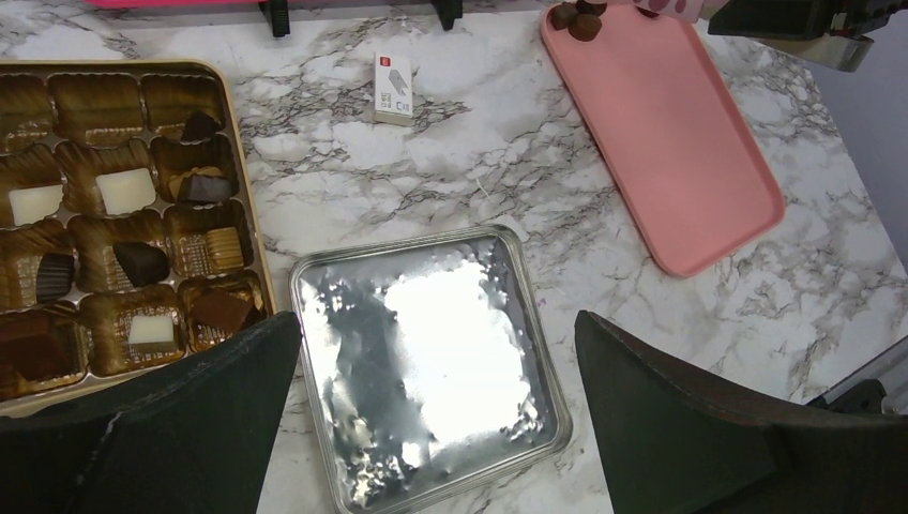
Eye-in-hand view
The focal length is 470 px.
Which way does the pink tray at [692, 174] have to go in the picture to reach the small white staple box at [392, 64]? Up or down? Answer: up
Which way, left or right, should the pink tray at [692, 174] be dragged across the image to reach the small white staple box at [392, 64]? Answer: left
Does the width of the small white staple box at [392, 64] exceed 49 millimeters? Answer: no
